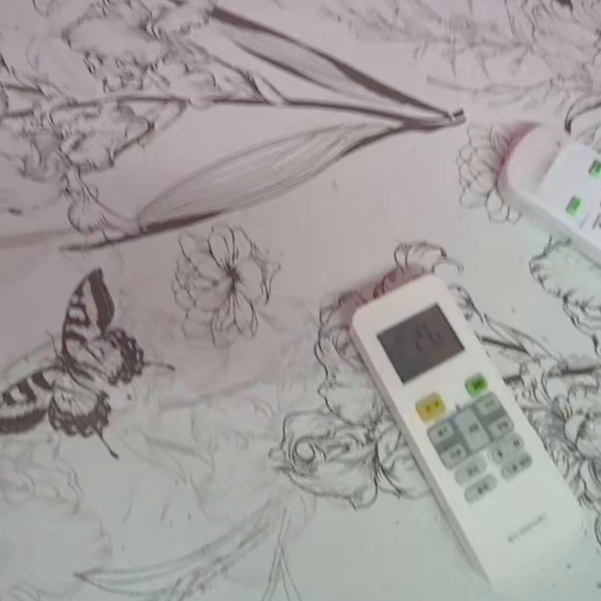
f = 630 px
**Question:** left or right: which way does the white remote control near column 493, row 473 go to reach the flower-sketch table cover near column 194, row 128?
[a] right
[b] left
**Answer:** [b]

**Question:** Judging by the image, which way, down or up, should the white remote control go to reach the flower-sketch table cover near column 194, row 128?
[a] up
[b] down
**Answer:** [a]

**Question:** Does the white remote control have a width below 5 inches?
[a] Yes
[b] No
**Answer:** [a]

